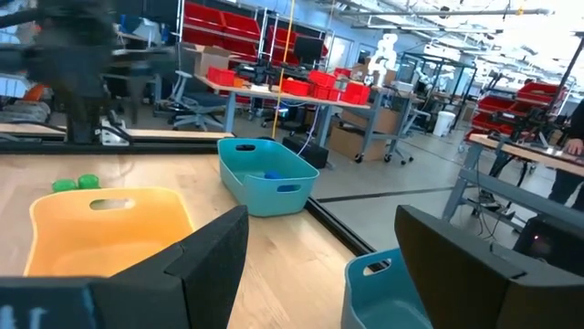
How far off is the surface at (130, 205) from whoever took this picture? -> It's 348 millimeters away.
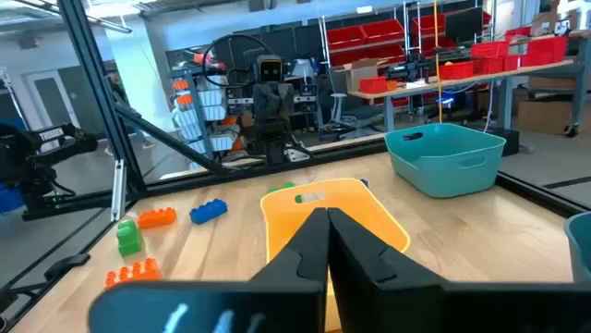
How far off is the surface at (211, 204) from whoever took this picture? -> It's 557 millimeters away.
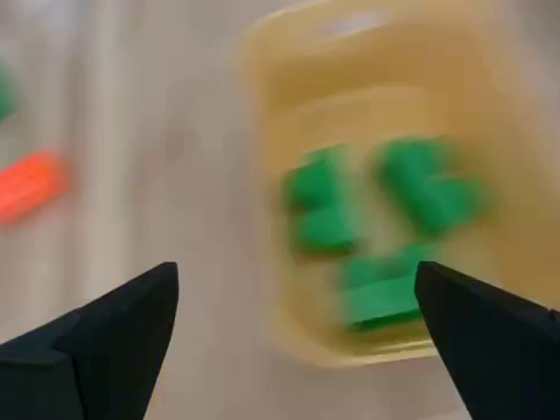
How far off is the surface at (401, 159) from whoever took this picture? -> It's 225 millimeters away.
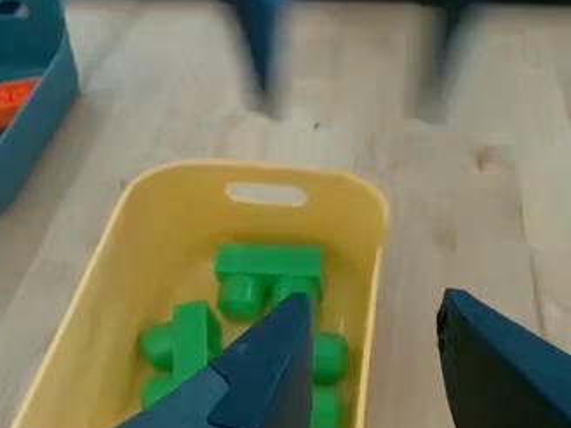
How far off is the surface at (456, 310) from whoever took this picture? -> It's 94 millimeters away.
